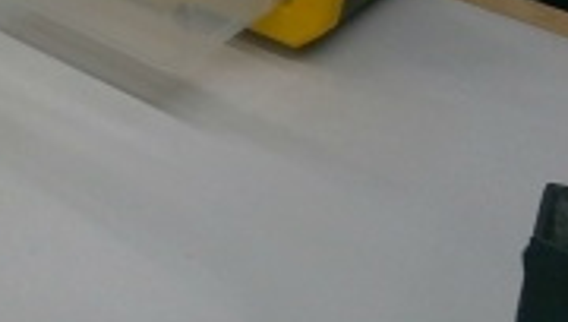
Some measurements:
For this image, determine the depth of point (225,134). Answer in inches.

10.3 inches.

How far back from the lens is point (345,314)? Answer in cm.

20.2 centimeters.

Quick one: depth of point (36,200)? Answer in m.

0.211 meters.

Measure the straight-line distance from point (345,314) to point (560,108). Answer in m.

0.177 meters.

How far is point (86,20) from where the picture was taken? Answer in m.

0.250 meters.

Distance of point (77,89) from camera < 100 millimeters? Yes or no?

No.

